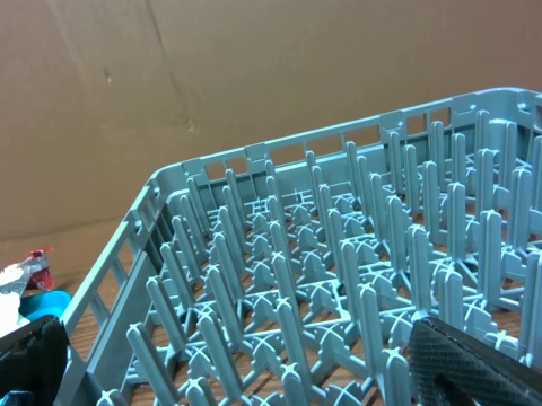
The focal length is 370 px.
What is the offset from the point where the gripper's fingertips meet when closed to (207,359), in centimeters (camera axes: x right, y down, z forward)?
(-4.3, 9.3, 20.0)

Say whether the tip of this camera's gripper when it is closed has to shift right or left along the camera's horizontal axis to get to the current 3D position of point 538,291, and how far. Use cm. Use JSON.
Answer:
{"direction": "right", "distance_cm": 18.0}

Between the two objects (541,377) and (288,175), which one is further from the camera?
(288,175)

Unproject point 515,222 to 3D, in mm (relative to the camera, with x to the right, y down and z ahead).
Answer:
(219, 18, 349)

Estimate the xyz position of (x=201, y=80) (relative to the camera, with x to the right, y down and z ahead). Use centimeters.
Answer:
(-10.8, -18.9, 55.5)

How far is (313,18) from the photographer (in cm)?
52.3

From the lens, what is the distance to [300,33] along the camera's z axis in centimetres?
53.1

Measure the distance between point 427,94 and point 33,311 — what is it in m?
0.62

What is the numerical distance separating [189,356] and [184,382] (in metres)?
0.02

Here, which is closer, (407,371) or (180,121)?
(407,371)

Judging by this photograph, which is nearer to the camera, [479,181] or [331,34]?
[479,181]

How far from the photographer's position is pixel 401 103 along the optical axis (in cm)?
57.6

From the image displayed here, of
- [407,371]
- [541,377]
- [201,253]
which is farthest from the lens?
[201,253]

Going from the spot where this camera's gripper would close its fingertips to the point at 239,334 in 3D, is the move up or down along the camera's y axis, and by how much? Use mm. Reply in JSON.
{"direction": "down", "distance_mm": 75}

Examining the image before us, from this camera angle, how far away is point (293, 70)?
0.55 meters

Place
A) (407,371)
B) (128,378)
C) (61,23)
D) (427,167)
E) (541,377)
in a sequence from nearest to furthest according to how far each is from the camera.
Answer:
(541,377) → (407,371) → (128,378) → (427,167) → (61,23)

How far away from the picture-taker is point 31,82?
549 millimetres

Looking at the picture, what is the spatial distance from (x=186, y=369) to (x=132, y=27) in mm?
473

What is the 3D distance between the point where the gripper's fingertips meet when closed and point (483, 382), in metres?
0.05

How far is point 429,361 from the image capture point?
0.297 ft

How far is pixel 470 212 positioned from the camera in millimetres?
437

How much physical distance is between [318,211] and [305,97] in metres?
0.20

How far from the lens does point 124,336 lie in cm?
31.9

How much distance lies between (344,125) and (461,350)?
17.59 inches

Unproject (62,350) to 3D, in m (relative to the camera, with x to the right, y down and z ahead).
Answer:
(-0.054, 0.038, 0.090)

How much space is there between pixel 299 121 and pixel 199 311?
346 millimetres

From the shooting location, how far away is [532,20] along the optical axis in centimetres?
53.2
